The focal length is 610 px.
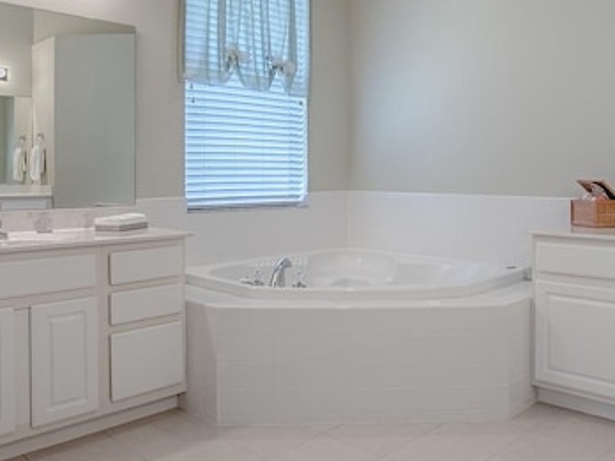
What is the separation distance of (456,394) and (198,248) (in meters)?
1.55

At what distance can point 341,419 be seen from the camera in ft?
8.33

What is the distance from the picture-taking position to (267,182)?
366 cm

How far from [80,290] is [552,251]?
1.93 meters

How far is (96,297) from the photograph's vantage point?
2.45 m

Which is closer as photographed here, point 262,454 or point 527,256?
point 262,454

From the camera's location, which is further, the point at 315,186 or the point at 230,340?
the point at 315,186

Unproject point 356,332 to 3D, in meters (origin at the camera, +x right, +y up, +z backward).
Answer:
(0.20, -0.41, -2.51)

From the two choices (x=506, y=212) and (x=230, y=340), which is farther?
(x=506, y=212)

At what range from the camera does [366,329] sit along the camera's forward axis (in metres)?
2.51

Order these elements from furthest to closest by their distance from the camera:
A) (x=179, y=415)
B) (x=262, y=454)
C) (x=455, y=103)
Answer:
(x=455, y=103), (x=179, y=415), (x=262, y=454)

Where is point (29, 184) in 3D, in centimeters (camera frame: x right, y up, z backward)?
(-118, 20, -273)

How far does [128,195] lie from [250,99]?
947 mm

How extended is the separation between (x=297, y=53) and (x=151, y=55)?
37.7 inches

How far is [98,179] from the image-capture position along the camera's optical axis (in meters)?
2.92

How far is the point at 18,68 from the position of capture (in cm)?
267

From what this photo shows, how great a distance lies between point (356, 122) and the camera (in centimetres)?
399

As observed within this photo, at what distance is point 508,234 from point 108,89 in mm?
2135

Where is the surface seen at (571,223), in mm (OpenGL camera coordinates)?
(1254, 34, -2816)

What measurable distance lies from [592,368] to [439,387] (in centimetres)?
66

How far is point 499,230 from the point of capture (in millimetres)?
3246

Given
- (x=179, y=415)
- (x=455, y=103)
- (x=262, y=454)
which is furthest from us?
(x=455, y=103)

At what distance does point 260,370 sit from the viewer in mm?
2544
